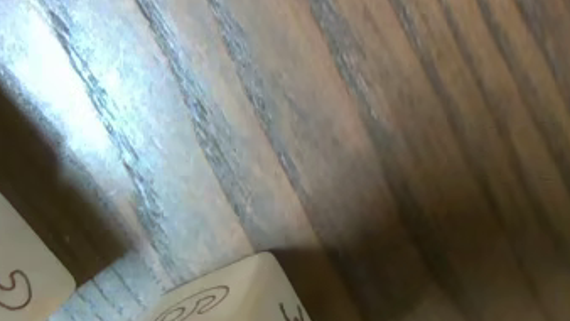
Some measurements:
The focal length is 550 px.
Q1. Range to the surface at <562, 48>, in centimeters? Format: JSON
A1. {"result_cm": 10.0}

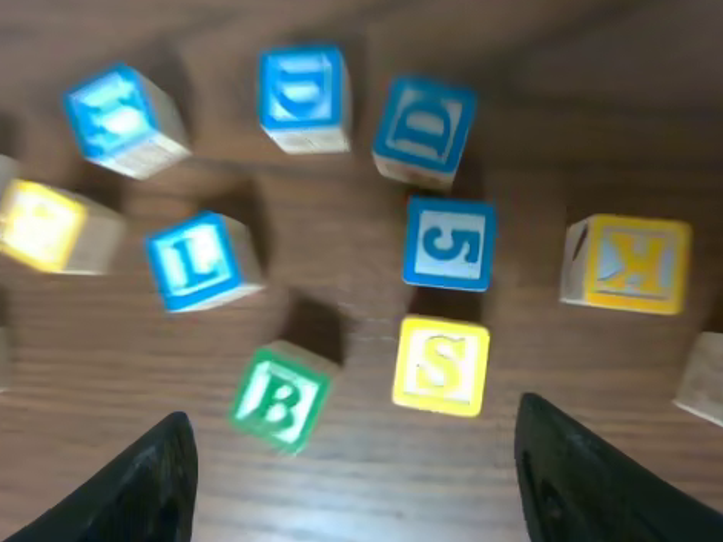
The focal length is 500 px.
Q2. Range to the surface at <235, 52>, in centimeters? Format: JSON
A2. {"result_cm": 21.8}

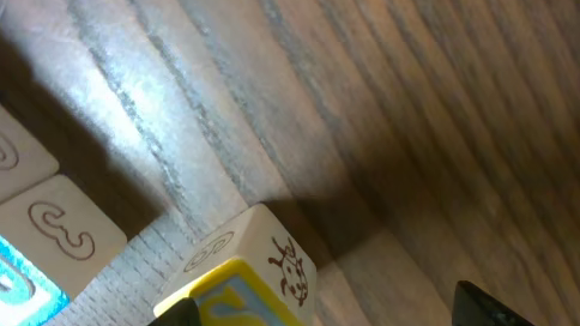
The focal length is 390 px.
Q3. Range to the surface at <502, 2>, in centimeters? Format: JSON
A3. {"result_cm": 9.4}

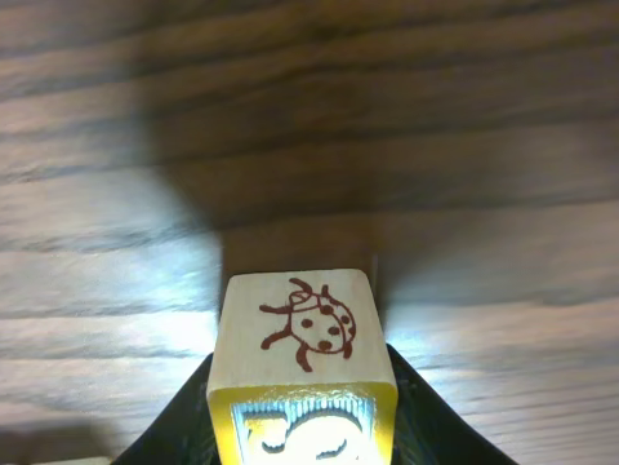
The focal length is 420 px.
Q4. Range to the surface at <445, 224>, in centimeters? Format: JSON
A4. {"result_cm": 8.6}

